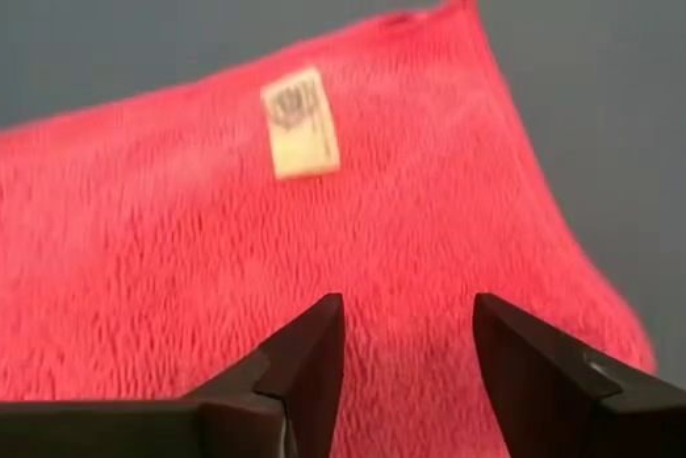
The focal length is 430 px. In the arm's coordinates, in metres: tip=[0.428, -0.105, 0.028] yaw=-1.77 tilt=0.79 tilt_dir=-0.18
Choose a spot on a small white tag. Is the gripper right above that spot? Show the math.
Small white tag: at (300, 124)
Where the gripper would land: (404, 329)
Offset right in the image ≈ -0.033 m
Offset up in the image ≈ 0.069 m
Image right, in the arm's axes = (cos(yaw), sin(yaw)) = (cos(-1.77), sin(-1.77)) = (-0.198, -0.980)
Image up, in the arm's axes = (-sin(yaw), cos(yaw)) = (0.980, -0.198)
Move = offset right * image right + offset up * image up = -0.033 * (-0.198, -0.980) + 0.069 * (0.980, -0.198) = (0.074, 0.019) m
Goal = tip + move = (0.428, -0.105) + (0.074, 0.019) = (0.502, -0.086) m
Distance to move = sqrt(0.074^2 + 0.019^2) = 0.076 m
Lined up (within 0.02 m)? 0.076 >= 0.02, so no
